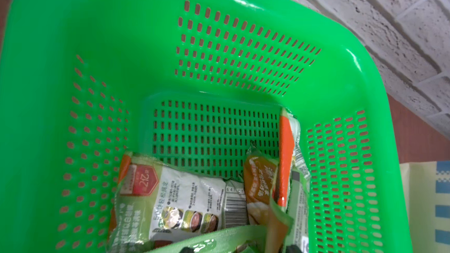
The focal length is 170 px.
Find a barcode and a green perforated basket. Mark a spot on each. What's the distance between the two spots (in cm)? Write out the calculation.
Barcode: pixel (235, 204), depth ~ 17.1 cm
Green perforated basket: pixel (168, 76), depth ~ 16.4 cm
Offset across the image ~ 13.2 cm
Depth offset = 17.1 - 16.4 = 0.7 cm
Distance = sqrt(offset across the image**2 + depth offset**2) = sqrt(13.2**2 + 0.7**2) = 13.2 cm
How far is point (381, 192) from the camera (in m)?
0.162
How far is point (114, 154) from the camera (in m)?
0.133
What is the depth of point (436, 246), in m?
0.163
